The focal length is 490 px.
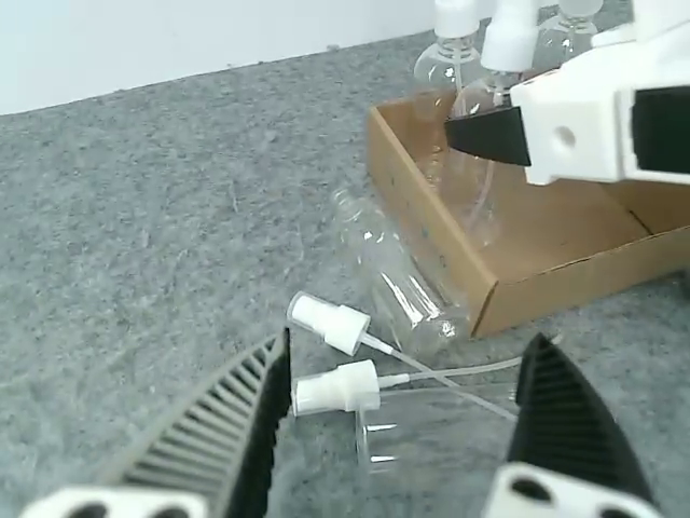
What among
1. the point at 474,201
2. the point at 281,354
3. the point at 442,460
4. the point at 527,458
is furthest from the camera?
the point at 474,201

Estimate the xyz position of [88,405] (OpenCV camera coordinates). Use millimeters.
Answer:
(-114, 64, 219)

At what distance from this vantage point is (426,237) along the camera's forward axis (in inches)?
10.02

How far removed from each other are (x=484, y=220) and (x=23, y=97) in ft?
1.125

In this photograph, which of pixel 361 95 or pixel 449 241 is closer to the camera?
pixel 449 241

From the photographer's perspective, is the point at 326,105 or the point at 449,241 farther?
the point at 326,105

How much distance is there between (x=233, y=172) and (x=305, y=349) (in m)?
0.129

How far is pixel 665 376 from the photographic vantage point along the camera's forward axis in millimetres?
225

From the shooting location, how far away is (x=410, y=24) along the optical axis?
0.422 meters

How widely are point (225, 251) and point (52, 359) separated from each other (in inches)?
3.79

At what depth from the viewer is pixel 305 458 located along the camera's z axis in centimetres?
20.6

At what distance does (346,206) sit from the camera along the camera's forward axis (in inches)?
11.15

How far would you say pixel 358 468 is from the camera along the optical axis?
204mm

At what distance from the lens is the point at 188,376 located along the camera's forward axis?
0.226 meters

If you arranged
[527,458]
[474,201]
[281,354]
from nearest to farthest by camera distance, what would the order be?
1. [527,458]
2. [281,354]
3. [474,201]

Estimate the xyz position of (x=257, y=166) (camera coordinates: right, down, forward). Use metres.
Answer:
(-0.054, -0.059, 0.304)

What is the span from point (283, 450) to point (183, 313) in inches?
3.35

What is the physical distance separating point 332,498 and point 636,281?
0.597ft

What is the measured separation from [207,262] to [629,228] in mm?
240

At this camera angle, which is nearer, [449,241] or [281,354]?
[281,354]

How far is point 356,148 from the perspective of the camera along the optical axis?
314 mm

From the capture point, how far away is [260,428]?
93 millimetres

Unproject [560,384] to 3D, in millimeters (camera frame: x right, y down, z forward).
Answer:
(46, 26, 103)
